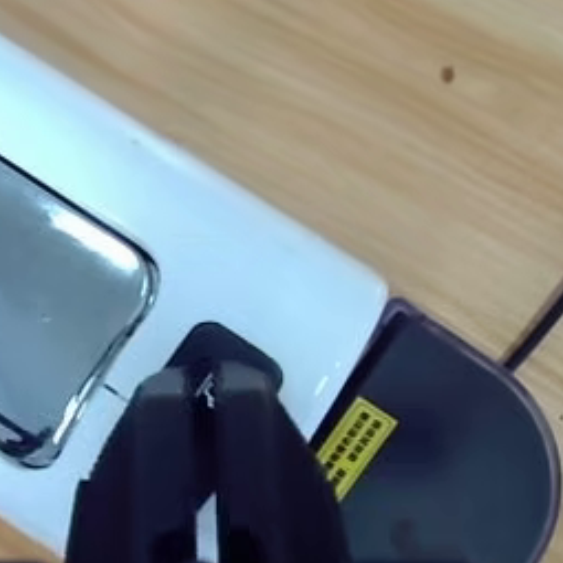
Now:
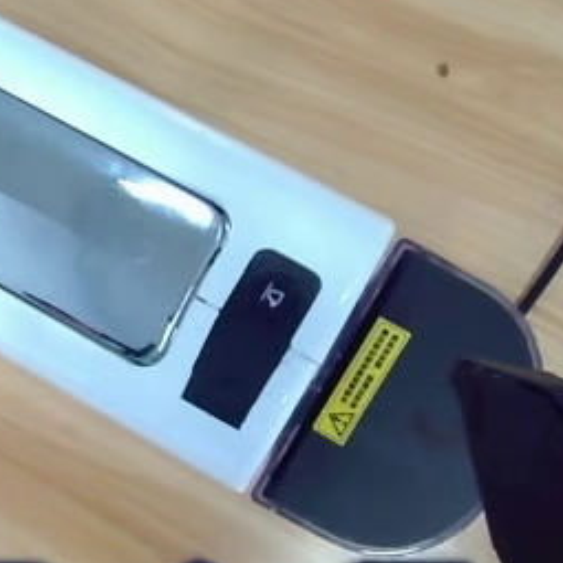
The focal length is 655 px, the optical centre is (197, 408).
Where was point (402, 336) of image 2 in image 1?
[386, 423]
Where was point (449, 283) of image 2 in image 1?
[450, 361]
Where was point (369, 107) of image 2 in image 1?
[360, 110]
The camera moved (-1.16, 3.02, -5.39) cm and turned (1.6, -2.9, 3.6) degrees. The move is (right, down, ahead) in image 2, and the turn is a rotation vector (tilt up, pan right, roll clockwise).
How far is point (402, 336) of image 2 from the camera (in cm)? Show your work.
In image 1: (386, 423)
Lens distortion: small
With the camera's turn undone = (386, 423) rotated by (-1.6, 2.9, -3.6) degrees = (424, 429)
Disparity in y = 429 - 336 = 93 px
Pixels from centre = 429 - 408 = 21 px
Depth = (focal length × move down - pixels from centre × move ahead) / disparity = (655 × 3.02 - 21 × (-5.39)) / 93 = (1978.1 - (-113.19)) / 93 = 2091.29 / 93 = 22.5 cm
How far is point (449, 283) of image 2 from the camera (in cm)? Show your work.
In image 1: (450, 361)
Lens distortion: small
With the camera's turn undone = (450, 361) rotated by (-1.6, 2.9, -3.6) degrees = (485, 361)
Disparity in y = 361 - 283 = 78 px
Pixels from centre = 361 - 408 = -47 px
Depth = (focal length × move down - pixels from centre × move ahead) / disparity = (655 × 3.02 - (-47) × (-5.39)) / 78 = (1978.1 - 253.33) / 78 = 1724.77 / 78 = 22.1 cm
